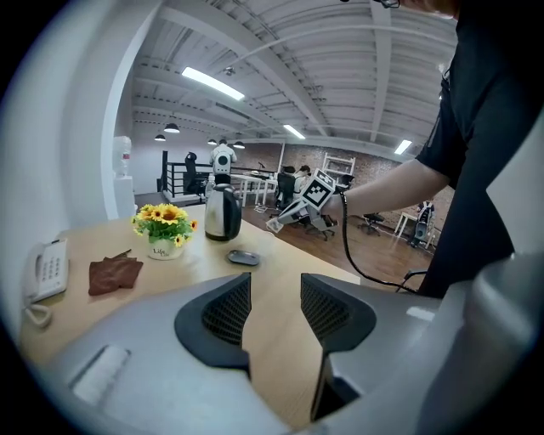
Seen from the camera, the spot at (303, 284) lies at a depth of 9 centimeters.
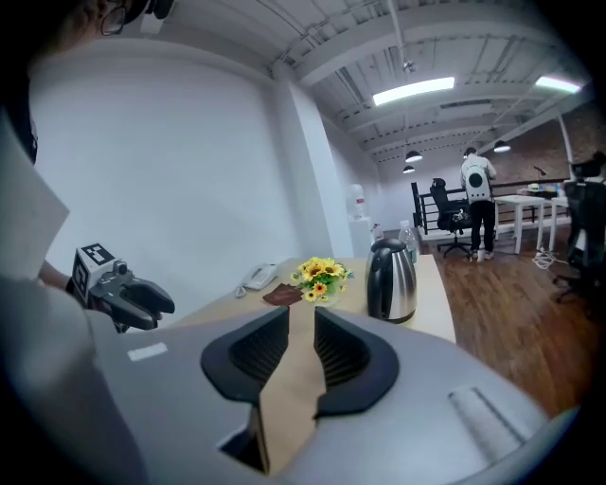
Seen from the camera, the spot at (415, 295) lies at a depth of 31 centimeters.
